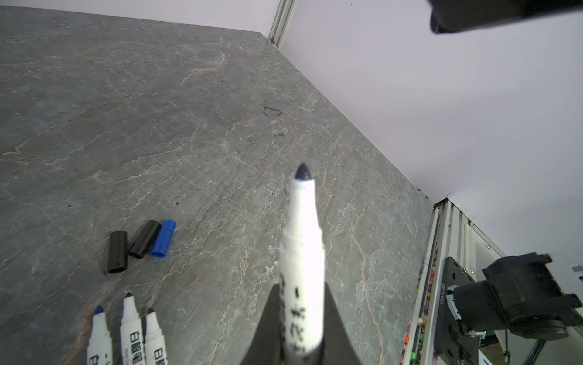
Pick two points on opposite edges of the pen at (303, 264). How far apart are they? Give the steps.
Physical size ≈ 1.3 cm
Edge pixels: (279, 264), (324, 264)
Size in pixels = 324 − 279 = 45 px
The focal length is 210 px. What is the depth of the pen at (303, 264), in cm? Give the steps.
Depth = focal length × physical size / size in pixels = 210 × 1.3 / 45 = 6.1 cm
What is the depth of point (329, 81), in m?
0.649
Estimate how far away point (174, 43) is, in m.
0.416
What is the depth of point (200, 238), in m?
0.236
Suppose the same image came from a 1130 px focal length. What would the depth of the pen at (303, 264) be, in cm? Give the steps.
Depth = focal length × physical size / size in pixels = 1130 × 1.3 / 45 = 32.6 cm
